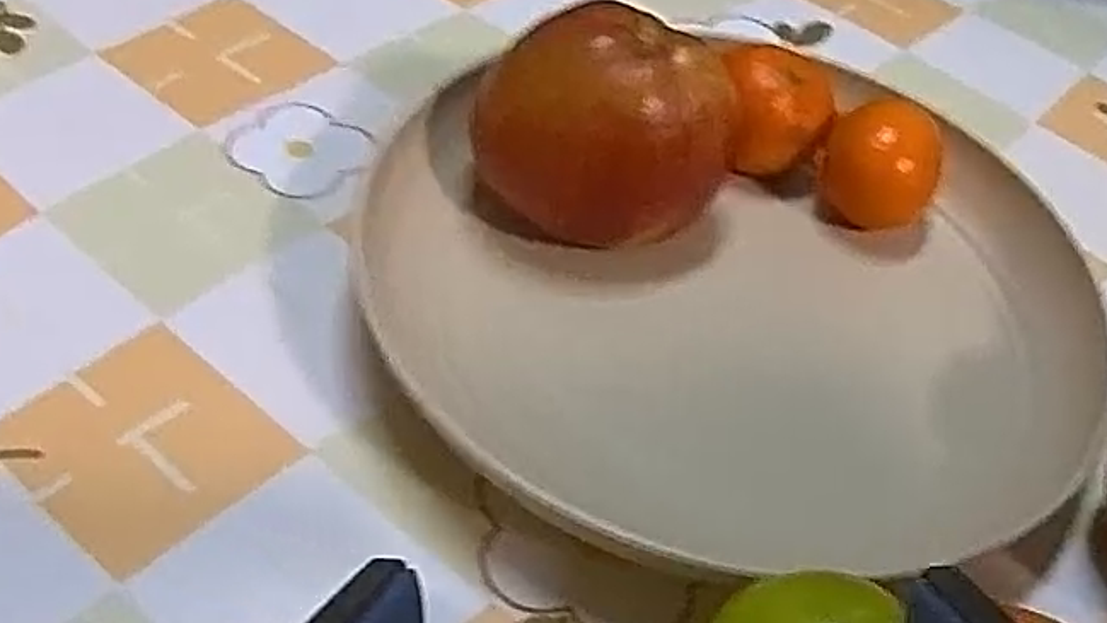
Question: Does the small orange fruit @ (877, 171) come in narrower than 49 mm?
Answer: Yes.

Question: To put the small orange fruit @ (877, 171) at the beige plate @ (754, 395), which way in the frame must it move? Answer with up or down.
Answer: Down.

